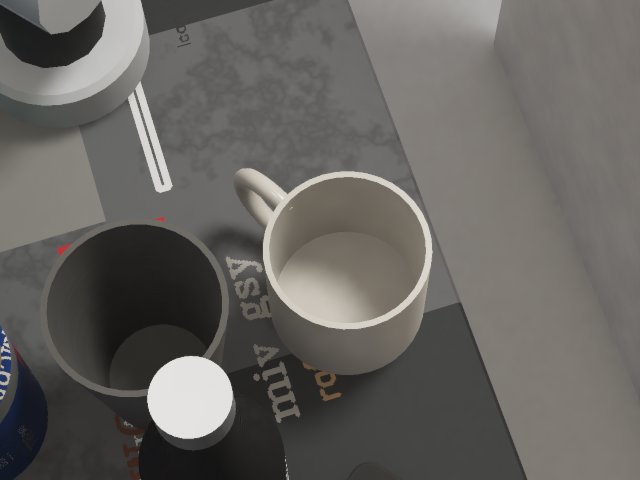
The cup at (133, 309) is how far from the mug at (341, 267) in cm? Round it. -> 11 centimeters
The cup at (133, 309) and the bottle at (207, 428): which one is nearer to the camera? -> The bottle
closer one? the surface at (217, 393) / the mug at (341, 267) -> The surface at (217, 393)
